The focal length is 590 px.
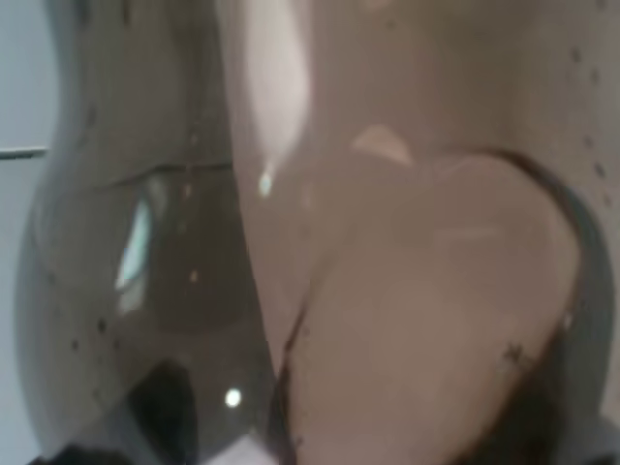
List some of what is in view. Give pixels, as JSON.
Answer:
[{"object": "bottle", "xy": [387, 292]}]

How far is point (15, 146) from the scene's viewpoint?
41.6 centimetres
